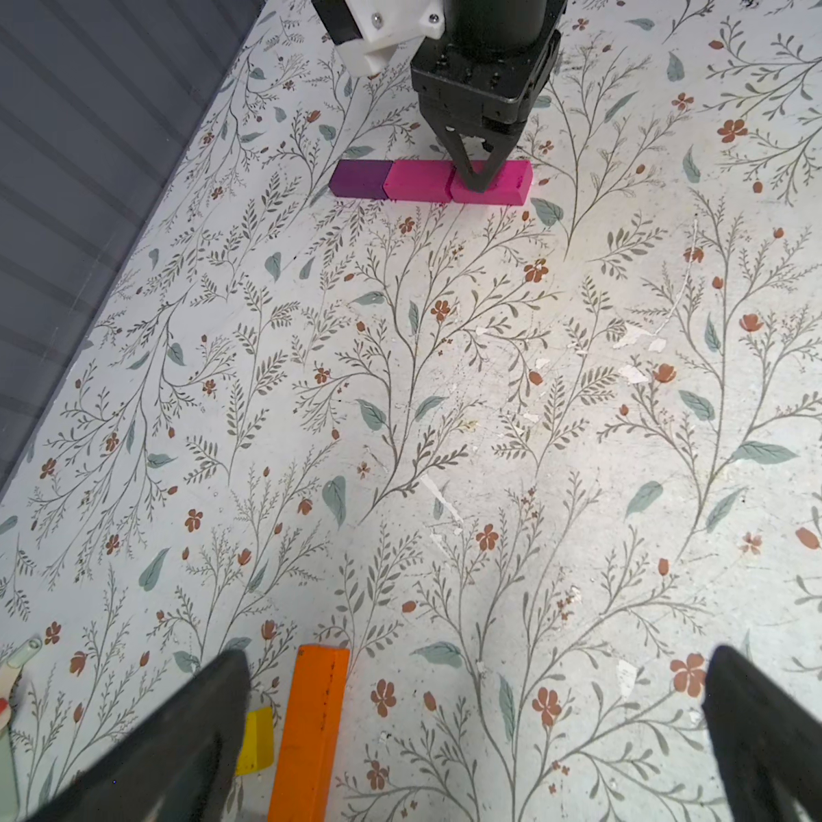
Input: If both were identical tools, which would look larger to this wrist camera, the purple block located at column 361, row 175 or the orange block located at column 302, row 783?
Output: The orange block.
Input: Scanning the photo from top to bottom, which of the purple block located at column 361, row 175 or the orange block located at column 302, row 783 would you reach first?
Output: The purple block.
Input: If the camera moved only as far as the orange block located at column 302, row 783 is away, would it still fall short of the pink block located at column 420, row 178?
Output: Yes.
